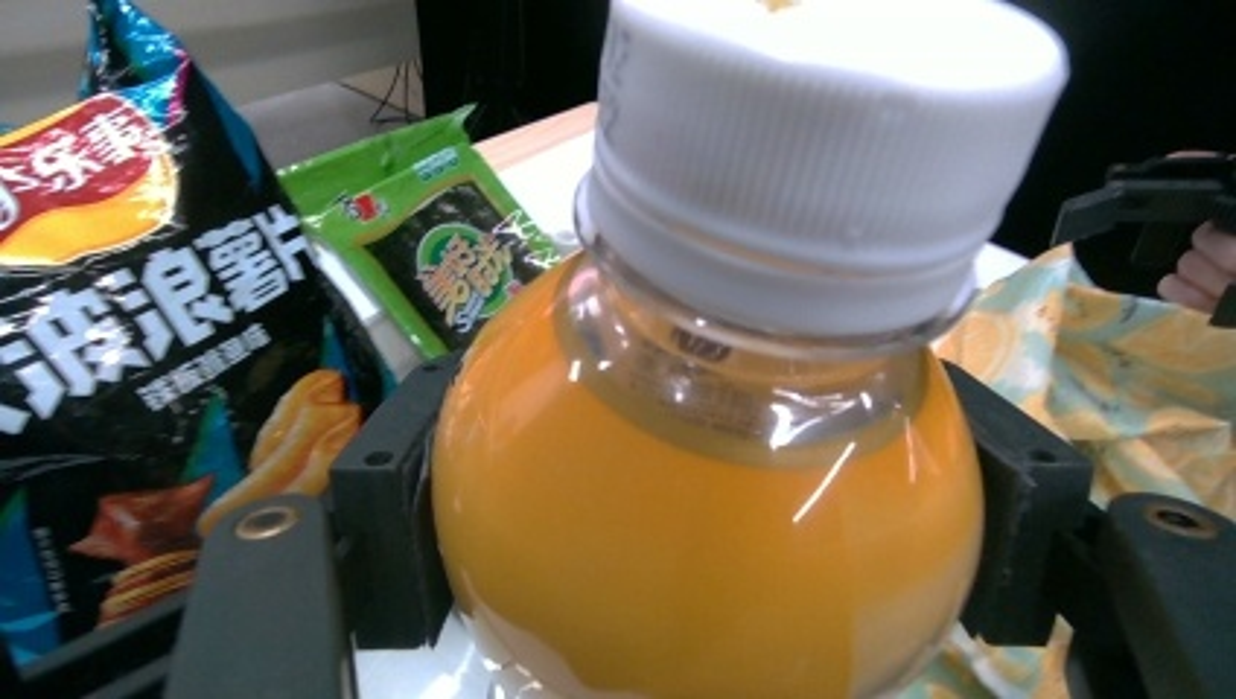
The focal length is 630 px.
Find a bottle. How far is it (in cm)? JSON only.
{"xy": [709, 487], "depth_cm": 5.7}
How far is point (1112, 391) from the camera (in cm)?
31.6
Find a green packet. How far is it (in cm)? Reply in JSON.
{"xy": [406, 202], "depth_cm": 30.1}
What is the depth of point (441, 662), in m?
0.223
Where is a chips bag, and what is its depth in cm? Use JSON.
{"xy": [190, 385], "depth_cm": 15.7}
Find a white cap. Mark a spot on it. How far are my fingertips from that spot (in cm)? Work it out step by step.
Where the fingertips would meet: pixel (672, 391), depth ~ 11.4 cm
White cap: pixel (820, 126), depth ~ 4.3 cm
Ahead = object depth - fingertip depth = 4.3 - 11.4 = -7.1 cm
Right of the fingertips ~ 0.4 cm
Down from the fingertips ~ -2.3 cm
Distance = sqrt(ahead**2 + right**2 + down**2) = sqrt((-7.1)**2 + 0.4**2 + (-2.3)**2) = 7.5 cm
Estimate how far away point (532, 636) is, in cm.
6.4
